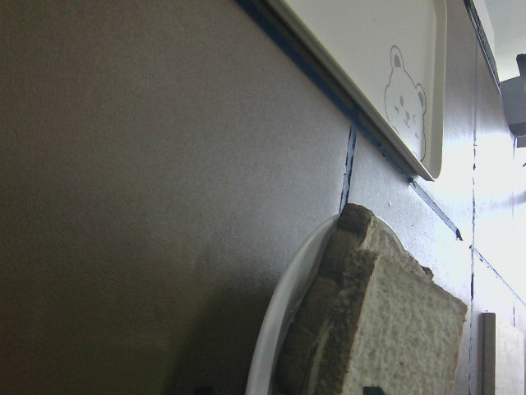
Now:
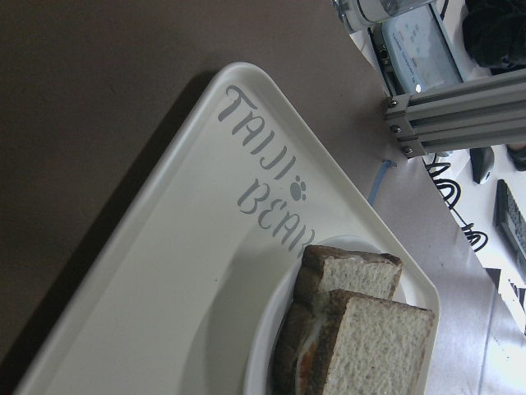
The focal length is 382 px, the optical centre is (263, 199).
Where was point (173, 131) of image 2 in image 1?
out of view
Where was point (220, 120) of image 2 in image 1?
out of view
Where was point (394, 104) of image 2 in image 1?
out of view
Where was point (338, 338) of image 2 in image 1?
moved
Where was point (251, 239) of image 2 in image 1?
out of view
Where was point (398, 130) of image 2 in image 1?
out of view
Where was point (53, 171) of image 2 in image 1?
out of view
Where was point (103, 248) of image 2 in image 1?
out of view
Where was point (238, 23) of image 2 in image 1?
out of view
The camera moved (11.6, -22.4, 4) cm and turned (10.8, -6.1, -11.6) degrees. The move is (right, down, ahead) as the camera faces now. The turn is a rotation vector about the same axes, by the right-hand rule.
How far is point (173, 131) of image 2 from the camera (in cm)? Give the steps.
Same point in image 1: out of view, so can't triangulate
Depth by eye ≈ 22.1 cm
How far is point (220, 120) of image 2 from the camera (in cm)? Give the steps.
Same point in image 1: out of view, so can't triangulate
Depth by eye ≈ 24.6 cm
